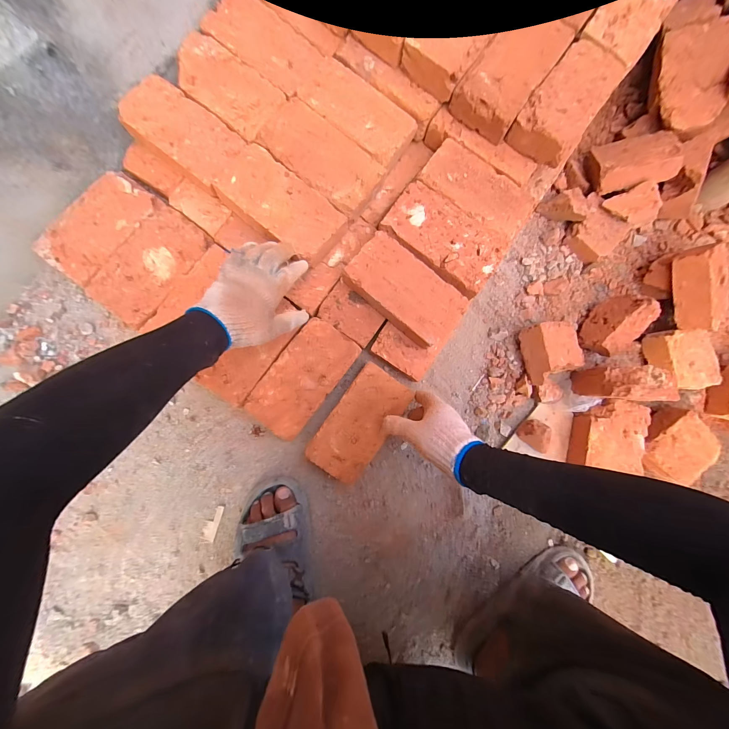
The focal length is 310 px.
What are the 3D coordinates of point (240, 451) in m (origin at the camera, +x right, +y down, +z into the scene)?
(-0.216, 0.151, 0.545)

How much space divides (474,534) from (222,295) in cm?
57.3

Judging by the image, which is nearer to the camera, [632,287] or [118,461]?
[118,461]

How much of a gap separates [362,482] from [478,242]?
17.98 inches

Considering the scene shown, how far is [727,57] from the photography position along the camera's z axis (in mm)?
527

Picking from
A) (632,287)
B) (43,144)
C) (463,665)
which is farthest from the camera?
(632,287)

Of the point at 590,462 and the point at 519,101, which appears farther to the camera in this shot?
the point at 590,462

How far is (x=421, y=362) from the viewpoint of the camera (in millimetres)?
545

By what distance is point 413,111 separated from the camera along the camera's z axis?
1.741ft

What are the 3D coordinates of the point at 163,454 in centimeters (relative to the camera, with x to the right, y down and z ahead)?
(-34.3, 15.4, 53.5)

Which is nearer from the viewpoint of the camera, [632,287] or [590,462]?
[590,462]

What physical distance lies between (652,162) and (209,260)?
776 millimetres

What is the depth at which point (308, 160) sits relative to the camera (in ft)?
1.672

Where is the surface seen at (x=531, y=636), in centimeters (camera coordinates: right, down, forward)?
(20.2, 32.9, 37.9)

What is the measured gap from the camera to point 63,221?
0.511 metres

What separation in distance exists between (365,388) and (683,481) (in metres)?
0.598

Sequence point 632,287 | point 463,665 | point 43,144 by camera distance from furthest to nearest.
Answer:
point 632,287, point 463,665, point 43,144

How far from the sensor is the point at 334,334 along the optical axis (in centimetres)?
53.6

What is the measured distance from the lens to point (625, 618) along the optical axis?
1.927 ft

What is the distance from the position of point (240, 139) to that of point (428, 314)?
42.1 centimetres

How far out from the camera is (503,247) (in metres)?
0.519

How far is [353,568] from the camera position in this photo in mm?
539

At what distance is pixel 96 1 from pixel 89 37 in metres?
0.040
